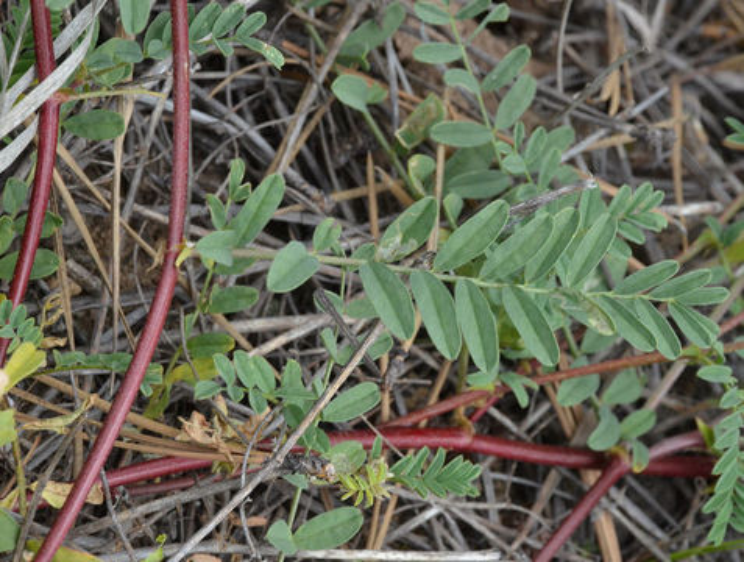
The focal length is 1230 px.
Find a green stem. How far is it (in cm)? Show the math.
Pixel: (443, 277)
Edge pixels: (191, 253), (663, 300)
Size in pixels = √((663 − 191)² + (300 − 253)²) = 474 px
True size ≈ 7.1 cm
Depth = focal length × true size ÷ size in pixels = 1230 × 7.1 ÷ 474 = 18.4 cm
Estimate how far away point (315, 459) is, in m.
0.197
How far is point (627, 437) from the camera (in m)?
0.243
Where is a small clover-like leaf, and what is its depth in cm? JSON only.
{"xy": [290, 267], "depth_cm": 18.0}
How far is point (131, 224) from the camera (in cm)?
23.3
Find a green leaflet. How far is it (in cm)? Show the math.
Pixel: (478, 325)
Edge pixels: (464, 280), (492, 372)
Size in pixels = √((492 − 464)² + (372 − 280)²) = 96 px
True size ≈ 1.5 cm
Depth = focal length × true size ÷ size in pixels = 1230 × 1.5 ÷ 96 = 19.2 cm
